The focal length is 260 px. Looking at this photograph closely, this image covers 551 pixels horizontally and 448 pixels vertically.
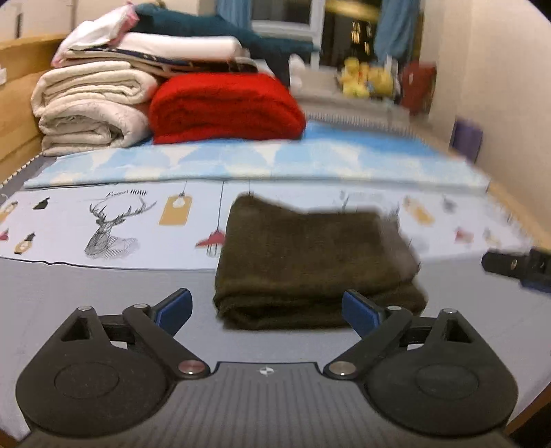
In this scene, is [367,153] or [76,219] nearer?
[76,219]

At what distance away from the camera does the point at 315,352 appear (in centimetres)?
30.0

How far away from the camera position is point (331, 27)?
1.62 meters

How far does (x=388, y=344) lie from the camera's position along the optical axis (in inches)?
2.68

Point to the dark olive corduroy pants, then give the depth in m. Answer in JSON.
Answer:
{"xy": [310, 265], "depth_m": 0.366}

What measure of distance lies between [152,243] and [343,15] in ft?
7.56

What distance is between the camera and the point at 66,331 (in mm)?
66

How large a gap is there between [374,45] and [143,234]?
209.8cm

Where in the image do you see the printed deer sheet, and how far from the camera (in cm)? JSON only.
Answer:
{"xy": [114, 224], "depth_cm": 47.7}

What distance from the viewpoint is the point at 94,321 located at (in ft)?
0.24

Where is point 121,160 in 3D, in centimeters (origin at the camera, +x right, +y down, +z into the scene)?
(-48.6, -22.9, 72.7)

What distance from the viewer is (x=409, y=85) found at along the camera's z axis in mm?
1247

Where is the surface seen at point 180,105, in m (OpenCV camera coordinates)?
(-0.298, -0.419, 0.758)

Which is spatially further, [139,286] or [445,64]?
[445,64]

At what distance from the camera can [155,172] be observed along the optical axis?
2.165ft

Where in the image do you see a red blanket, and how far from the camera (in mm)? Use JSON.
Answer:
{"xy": [224, 107], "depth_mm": 785}

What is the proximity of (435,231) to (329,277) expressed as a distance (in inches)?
16.03

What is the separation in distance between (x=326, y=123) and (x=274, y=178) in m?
0.70

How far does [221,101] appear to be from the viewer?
766 millimetres

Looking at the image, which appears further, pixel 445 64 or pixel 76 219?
pixel 445 64
